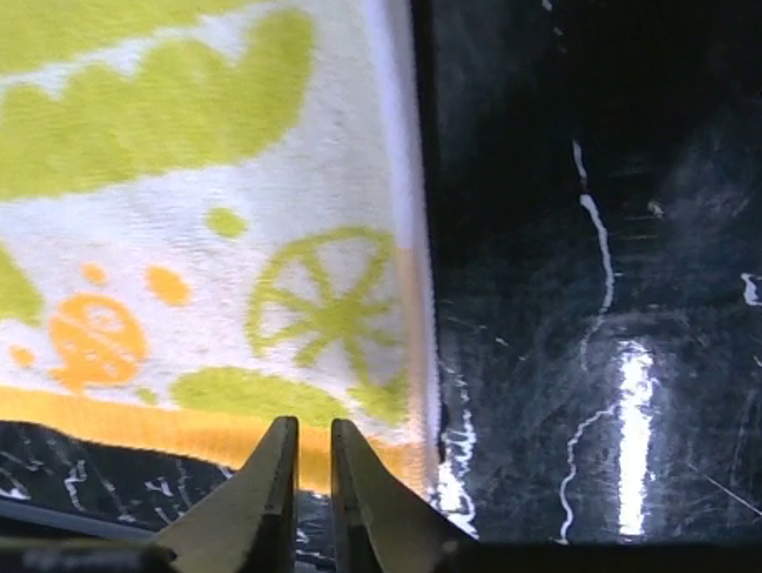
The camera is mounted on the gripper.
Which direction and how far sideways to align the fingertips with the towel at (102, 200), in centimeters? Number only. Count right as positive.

-4.9

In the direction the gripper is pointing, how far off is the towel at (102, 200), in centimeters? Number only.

4.1

